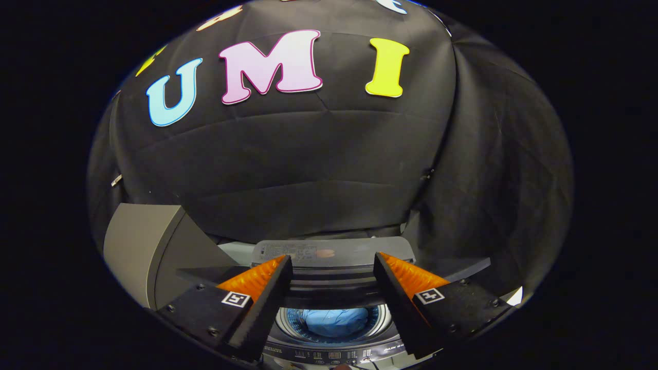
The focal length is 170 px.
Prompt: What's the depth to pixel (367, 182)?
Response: 764 millimetres.

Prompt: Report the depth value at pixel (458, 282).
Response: 64 millimetres.

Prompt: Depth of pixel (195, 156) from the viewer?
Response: 525 millimetres.

